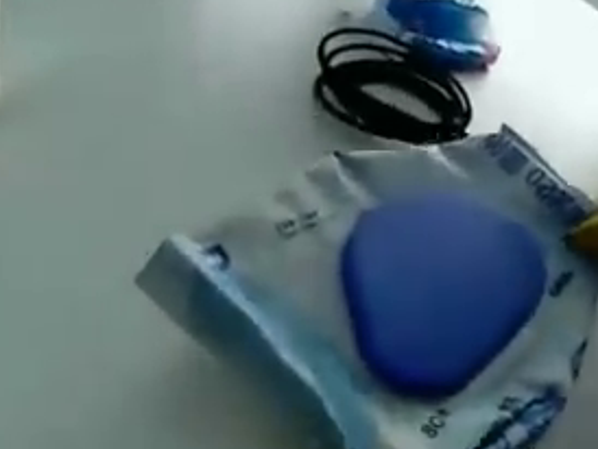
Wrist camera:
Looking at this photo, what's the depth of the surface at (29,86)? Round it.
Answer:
About 24 centimeters.
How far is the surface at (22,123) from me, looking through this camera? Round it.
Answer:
About 21 centimeters.
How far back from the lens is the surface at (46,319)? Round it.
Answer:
About 15 centimeters.
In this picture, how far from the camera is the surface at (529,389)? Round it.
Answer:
About 14 centimeters.
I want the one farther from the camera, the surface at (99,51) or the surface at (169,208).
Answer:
The surface at (99,51).
